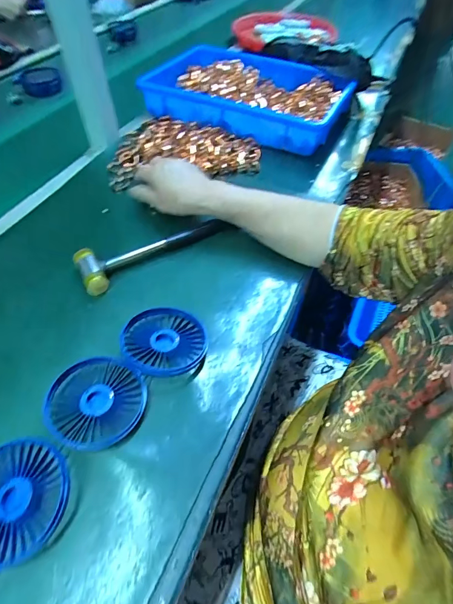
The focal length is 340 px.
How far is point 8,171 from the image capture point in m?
0.667

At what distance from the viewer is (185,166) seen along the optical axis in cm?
42.7

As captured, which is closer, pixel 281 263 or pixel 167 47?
pixel 281 263

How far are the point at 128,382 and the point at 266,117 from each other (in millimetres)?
470

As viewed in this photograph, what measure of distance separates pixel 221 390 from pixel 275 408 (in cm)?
25.3

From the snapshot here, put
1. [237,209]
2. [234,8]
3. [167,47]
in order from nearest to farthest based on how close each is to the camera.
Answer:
[237,209] → [167,47] → [234,8]

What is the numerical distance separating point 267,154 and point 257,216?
22.5cm

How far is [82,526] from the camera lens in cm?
27.0

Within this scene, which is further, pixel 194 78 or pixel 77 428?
pixel 194 78

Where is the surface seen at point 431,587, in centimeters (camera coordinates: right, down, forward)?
(10.1, 14.1, 16.8)

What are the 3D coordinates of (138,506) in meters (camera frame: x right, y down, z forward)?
(-0.071, 0.167, 0.279)

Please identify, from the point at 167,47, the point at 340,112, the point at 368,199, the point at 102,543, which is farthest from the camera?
the point at 368,199

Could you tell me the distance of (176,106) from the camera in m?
0.611

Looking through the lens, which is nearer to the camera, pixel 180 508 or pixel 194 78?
pixel 180 508

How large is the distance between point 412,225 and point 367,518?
0.262m

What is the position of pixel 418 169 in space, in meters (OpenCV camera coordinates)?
(0.785, -0.542, 1.402)

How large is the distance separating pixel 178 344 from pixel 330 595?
0.753 feet

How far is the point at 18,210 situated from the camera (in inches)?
19.18

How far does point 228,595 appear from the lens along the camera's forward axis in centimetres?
39.1

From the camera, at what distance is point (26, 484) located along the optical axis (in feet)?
0.902

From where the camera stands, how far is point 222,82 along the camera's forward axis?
71.7 cm

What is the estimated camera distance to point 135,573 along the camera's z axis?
0.836 ft

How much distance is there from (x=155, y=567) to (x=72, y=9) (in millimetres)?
563
